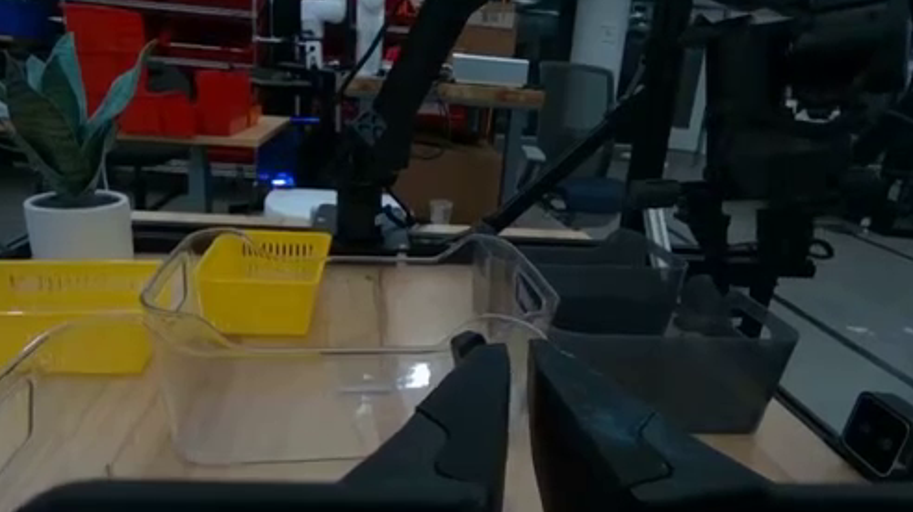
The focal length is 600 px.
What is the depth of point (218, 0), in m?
3.463
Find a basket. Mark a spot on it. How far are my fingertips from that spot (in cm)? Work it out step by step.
Where the fingertips would meet: at (527, 372), depth ≈ 11.0 cm
Basket: at (242, 292), depth ≈ 54.2 cm
Ahead = object depth − fingertip depth = 54.2 − 11.0 = 43.2 cm
Right of the fingertips ≈ -21.8 cm
Down from the fingertips ≈ 0.4 cm
Straight-line distance = √(ahead² + right² + down²) = √(43.2² + (-21.8)² + 0.4²) = 48.4 cm
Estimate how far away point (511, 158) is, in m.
2.773
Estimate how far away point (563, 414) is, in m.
0.081
